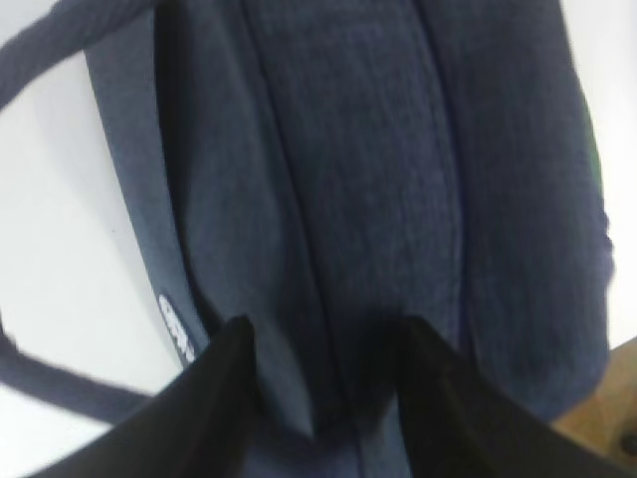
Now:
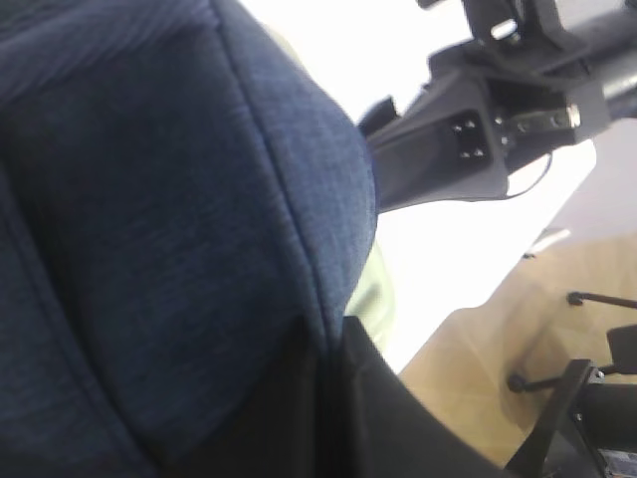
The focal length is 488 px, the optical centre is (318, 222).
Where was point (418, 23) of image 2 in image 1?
out of view
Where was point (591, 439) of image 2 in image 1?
out of view
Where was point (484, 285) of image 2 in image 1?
out of view
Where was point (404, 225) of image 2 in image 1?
[625, 216]
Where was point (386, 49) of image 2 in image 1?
out of view
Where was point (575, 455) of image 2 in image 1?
out of view
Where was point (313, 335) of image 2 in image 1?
on the gripper
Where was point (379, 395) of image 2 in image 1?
on the gripper
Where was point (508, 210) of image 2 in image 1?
out of view
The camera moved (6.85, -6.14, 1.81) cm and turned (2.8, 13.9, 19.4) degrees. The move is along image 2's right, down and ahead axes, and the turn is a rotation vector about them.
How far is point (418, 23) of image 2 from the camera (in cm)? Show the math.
Same point in image 1: out of view, so can't triangulate
Depth by eye ≈ 57.5 cm
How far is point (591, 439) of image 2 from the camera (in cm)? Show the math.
Same point in image 1: out of view, so can't triangulate
Depth by eye ≈ 52.4 cm
